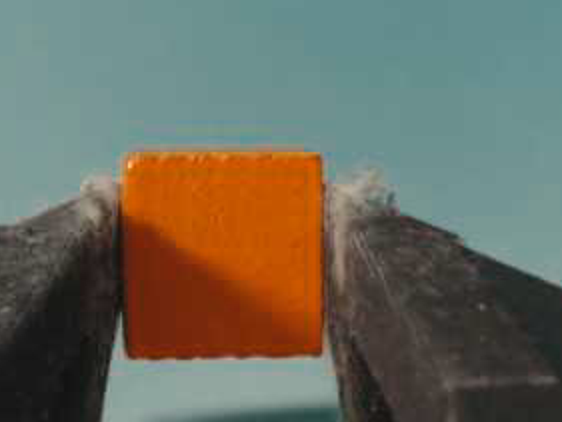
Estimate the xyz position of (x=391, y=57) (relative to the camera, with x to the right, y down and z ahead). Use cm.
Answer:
(2.7, -3.7, 31.5)

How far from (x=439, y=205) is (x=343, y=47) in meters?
0.045

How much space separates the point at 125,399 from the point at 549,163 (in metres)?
0.118

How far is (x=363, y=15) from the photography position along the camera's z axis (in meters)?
0.315

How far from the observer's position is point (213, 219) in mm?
153

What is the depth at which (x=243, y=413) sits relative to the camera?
1.051 ft

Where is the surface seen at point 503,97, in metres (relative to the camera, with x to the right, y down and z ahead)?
(0.053, -0.027, 0.314)

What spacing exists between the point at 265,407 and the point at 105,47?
97mm

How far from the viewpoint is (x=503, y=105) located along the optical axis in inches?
12.36

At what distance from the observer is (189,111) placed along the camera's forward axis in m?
0.317

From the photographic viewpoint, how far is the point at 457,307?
0.348ft

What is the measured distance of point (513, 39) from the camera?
0.313 m

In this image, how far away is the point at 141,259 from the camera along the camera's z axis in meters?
0.153

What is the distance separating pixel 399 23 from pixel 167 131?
62mm

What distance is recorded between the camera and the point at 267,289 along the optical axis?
0.504ft

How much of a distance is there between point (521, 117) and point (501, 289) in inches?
8.23

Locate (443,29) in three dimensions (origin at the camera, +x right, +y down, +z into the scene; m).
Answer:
(0.039, -0.044, 0.314)
